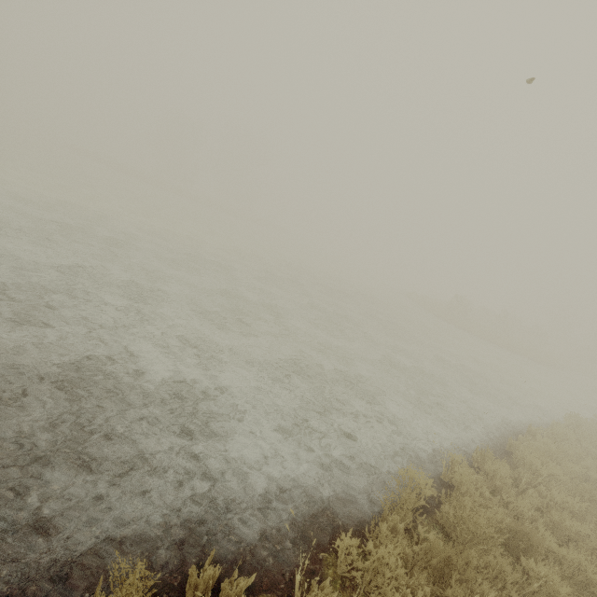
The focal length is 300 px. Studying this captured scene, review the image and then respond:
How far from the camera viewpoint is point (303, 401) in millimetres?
7176

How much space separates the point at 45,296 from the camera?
23.0 feet

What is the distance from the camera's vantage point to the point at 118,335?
264 inches

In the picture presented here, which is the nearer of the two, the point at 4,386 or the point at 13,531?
the point at 13,531

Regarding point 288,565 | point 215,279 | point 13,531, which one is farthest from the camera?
point 215,279

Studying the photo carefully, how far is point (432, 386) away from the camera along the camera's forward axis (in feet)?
37.7

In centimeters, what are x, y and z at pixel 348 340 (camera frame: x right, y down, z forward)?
(213, 181, 1271)

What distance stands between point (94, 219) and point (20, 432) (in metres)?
14.1

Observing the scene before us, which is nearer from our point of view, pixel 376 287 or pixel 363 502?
pixel 363 502

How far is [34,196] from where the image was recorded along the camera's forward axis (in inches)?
583

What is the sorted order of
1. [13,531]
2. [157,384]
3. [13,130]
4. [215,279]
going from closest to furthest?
[13,531] → [157,384] → [215,279] → [13,130]

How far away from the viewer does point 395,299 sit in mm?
30844

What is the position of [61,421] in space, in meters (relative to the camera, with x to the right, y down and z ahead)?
(-3.39, 1.75, 4.26)

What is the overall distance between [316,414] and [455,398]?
7.12 meters

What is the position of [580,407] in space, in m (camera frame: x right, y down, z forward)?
(17.15, 6.60, 18.14)

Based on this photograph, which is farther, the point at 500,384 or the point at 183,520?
the point at 500,384

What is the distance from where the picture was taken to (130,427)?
4.61m

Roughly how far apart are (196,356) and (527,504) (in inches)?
292

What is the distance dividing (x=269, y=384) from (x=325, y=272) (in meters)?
22.8
